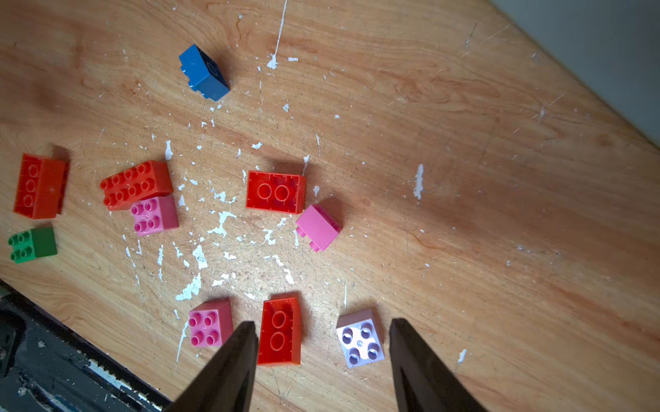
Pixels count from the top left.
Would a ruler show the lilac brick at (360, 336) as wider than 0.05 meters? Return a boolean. False
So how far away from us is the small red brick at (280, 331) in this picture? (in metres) 0.204 meters
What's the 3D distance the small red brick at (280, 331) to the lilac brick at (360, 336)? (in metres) 0.070 meters
